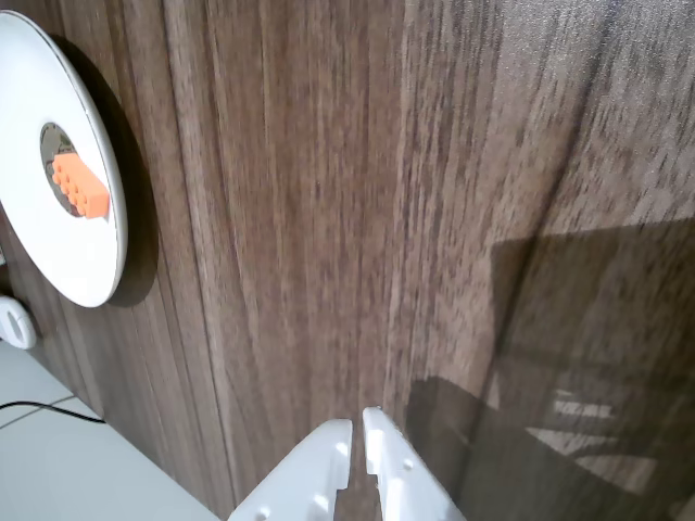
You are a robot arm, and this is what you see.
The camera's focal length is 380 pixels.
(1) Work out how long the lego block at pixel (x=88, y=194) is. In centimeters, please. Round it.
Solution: 4 centimetres
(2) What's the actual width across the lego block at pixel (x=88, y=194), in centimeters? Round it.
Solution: 2 centimetres
